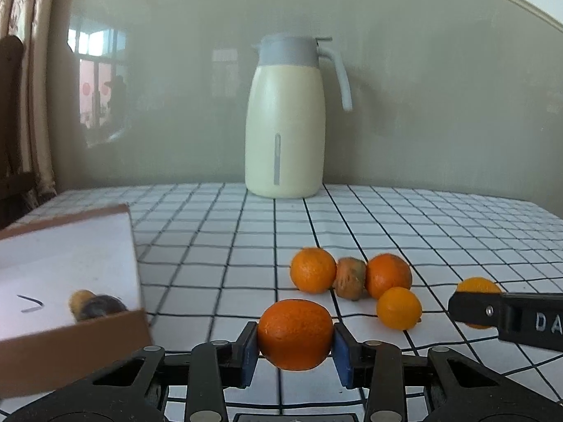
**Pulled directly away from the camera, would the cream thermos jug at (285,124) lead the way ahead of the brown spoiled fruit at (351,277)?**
yes

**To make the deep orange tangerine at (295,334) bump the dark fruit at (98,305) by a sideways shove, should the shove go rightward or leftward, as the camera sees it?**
leftward

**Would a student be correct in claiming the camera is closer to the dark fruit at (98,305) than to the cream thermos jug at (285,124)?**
yes

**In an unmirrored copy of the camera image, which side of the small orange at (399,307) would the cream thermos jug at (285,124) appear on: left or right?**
left

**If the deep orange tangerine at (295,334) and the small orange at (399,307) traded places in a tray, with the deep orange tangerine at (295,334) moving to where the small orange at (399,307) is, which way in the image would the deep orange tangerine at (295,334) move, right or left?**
right

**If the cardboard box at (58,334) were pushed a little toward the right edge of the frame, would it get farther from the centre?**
no

